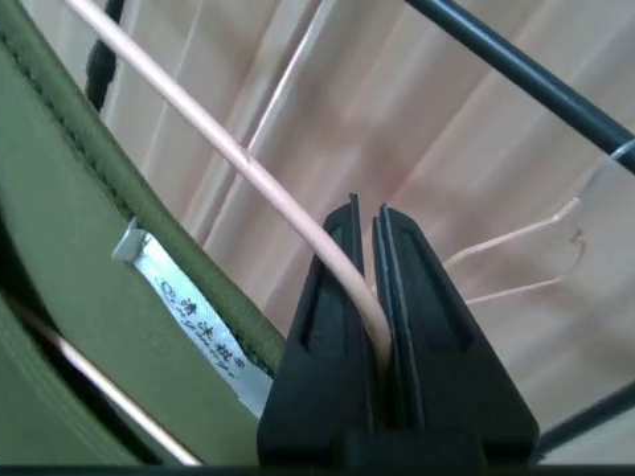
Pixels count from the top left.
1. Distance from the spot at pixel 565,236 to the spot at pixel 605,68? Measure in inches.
9
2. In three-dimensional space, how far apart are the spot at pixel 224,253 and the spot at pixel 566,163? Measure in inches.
28
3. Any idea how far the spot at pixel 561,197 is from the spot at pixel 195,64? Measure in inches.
26
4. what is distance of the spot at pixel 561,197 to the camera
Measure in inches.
24
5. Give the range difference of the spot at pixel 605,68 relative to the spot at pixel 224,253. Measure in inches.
-18
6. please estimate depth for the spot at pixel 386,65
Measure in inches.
25
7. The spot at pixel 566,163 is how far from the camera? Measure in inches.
23
